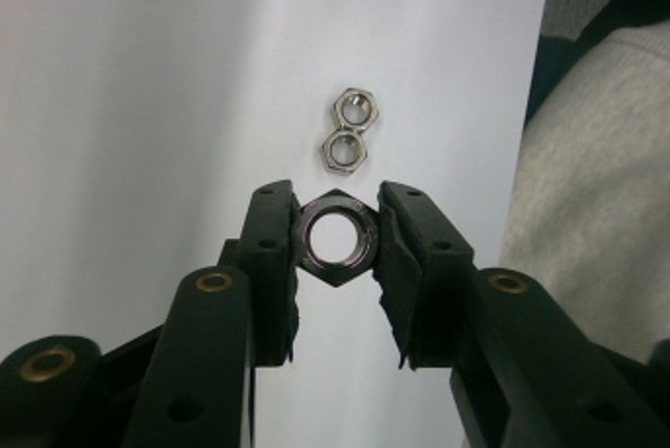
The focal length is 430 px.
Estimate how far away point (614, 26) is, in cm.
39.5
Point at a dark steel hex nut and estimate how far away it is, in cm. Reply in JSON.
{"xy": [336, 202], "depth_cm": 10.8}
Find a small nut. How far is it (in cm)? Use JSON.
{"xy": [344, 141], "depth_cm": 22.3}
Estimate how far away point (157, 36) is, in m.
0.217
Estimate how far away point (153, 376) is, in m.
0.057
